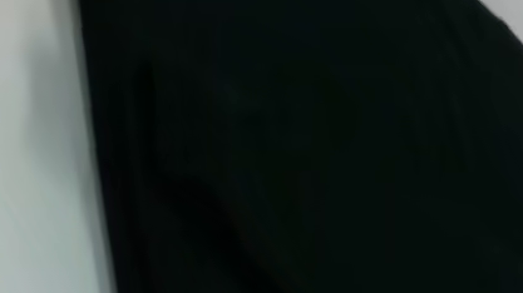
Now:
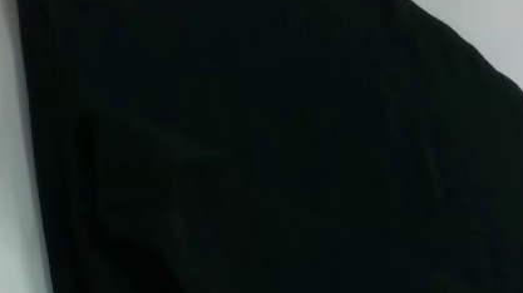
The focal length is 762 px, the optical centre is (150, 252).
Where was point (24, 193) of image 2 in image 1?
[79, 140]
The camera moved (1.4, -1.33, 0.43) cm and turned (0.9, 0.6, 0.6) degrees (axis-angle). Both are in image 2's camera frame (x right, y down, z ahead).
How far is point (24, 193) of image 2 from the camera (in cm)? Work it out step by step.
Match in image 1: (79, 140)
Lens distortion: small
With the camera's turn undone = (79, 140) rotated by (-0.9, -0.6, -0.6) degrees = (70, 153)
Shift in x = 70 - 24 = 46 px
Pixels from centre = 70 - 150 = -80 px
Depth = (focal length × move right - pixels from centre × move ahead) / shift = (762 × 1.4 - (-80) × 0.43) / 46 = (1066.8 - (-34.4)) / 46 = 1101.2 / 46 = 23.9 cm
